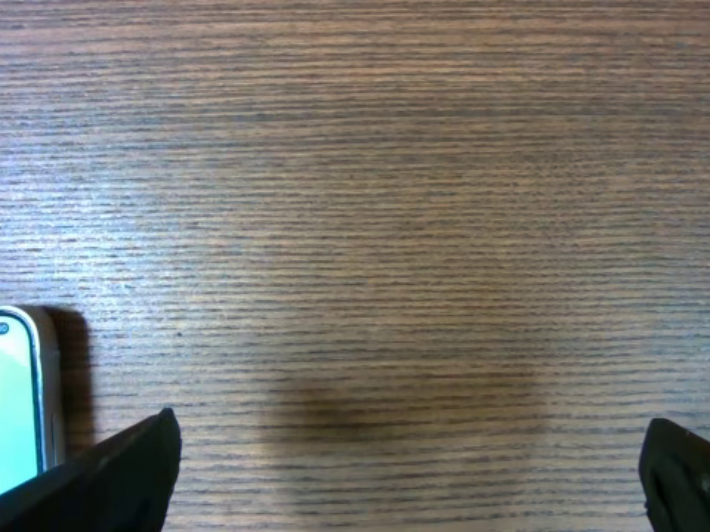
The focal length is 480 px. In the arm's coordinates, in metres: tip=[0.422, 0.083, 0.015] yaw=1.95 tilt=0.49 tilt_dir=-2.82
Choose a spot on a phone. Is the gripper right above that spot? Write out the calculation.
Phone: pixel (3, 430)
Going straight down, the gripper lands at: (407, 410)
Offset right in the picture ~ -0.094 m
Offset up in the picture ~ -0.003 m
Picture right, in the arm's axes = (cos(yaw), sin(yaw)) = (cos(1.95), sin(1.95)) = (-0.370, 0.929)
Picture up, in the arm's axes = (-sin(yaw), cos(yaw)) = (-0.929, -0.370)
Move = offset right * picture right + offset up * picture up = -0.094 * (-0.370, 0.929) + (-0.003) * (-0.929, -0.370) = (0.038, -0.086) m
Target = tip + move = (0.422, 0.083) + (0.038, -0.086) = (0.460, -0.003) m
Length of the move = sqrt(0.038**2 + (-0.086)**2) = 0.094 m
Lined up (within 0.02 m)? 0.094 >= 0.02, so no
